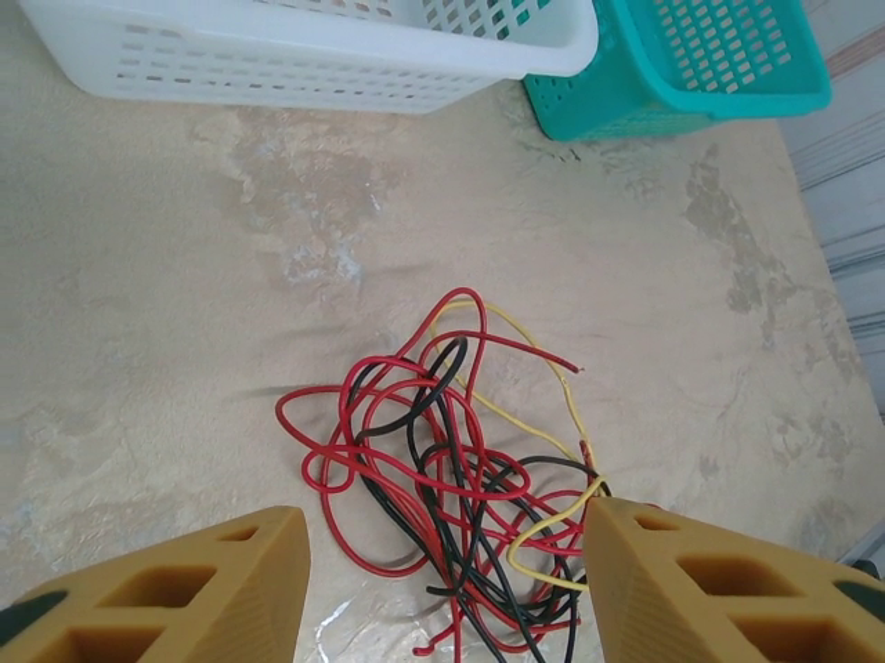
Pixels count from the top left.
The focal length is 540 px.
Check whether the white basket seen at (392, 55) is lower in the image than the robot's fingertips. no
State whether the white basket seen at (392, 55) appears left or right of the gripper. left
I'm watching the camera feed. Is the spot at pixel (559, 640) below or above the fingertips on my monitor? below
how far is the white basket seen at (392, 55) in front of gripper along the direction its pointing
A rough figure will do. roughly 15 cm
